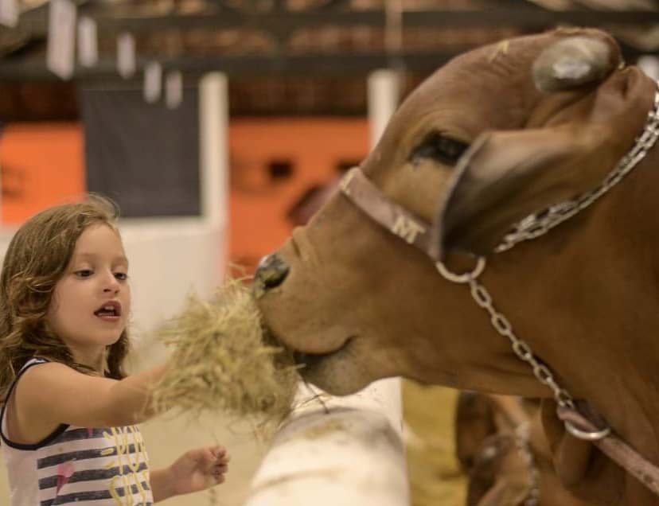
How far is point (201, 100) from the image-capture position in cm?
857

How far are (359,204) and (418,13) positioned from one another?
23.8 ft

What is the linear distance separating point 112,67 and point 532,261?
7.86 m

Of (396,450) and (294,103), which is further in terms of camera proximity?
(294,103)

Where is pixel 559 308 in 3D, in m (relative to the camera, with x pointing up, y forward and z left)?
(-0.06, 1.08, -0.26)

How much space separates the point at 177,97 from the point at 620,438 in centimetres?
763

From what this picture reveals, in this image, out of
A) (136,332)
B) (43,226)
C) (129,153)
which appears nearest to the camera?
(43,226)

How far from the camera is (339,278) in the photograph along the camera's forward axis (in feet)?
3.67

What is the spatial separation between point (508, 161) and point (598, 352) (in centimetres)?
28

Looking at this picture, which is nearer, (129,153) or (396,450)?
(396,450)

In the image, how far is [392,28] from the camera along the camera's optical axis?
27.1 feet

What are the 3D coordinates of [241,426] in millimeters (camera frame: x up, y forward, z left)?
(-214, 1184, 109)

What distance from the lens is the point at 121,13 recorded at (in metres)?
8.00

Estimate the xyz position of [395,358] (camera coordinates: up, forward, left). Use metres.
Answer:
(-0.13, 1.14, -0.08)

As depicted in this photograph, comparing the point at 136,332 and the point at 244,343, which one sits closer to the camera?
the point at 244,343

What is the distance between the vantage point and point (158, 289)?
396 centimetres

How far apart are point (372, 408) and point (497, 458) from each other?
1.05 m

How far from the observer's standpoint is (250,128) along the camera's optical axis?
35.4 feet

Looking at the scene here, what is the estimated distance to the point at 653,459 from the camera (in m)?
1.09

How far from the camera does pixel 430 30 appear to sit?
9820 mm

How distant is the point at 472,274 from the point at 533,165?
0.56 ft

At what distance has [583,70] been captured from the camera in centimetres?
100

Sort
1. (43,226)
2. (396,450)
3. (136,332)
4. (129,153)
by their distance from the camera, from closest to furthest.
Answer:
(396,450) → (43,226) → (136,332) → (129,153)
